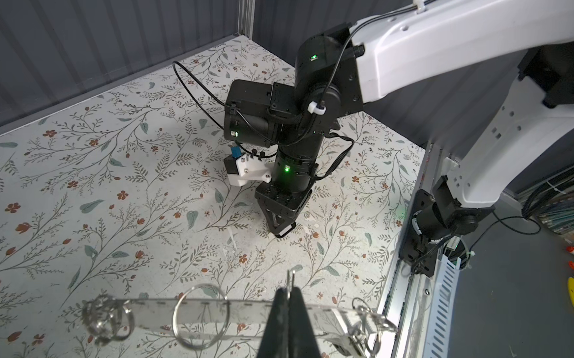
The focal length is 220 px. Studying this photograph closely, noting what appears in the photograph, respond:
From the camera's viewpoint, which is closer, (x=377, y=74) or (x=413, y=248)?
(x=377, y=74)

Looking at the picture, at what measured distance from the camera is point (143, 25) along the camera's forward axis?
1.749ft

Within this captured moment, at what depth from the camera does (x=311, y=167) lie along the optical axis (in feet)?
0.994

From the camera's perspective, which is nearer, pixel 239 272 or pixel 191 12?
pixel 239 272

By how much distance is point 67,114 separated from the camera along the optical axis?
0.448 meters

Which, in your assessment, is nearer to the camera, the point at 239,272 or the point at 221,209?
the point at 239,272

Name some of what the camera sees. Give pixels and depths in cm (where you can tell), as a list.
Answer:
- big ring [174, 319]
- table [107, 199]: 38.2 cm
- keyring [224, 314]

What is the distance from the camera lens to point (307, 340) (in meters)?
0.067

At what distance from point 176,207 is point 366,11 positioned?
648mm

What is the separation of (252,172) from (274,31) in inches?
24.93

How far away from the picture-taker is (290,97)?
0.257 meters

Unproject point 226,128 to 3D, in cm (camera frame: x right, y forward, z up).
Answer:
(-7.2, 26.3, 5.6)

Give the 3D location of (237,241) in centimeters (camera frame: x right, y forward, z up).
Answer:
(-8.7, 39.6, -10.4)

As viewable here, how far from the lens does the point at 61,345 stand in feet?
0.917

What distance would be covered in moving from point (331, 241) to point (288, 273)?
0.115 metres

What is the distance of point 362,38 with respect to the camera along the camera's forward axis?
8.20 inches

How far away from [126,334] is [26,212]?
0.246 m

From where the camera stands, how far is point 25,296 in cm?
29.5
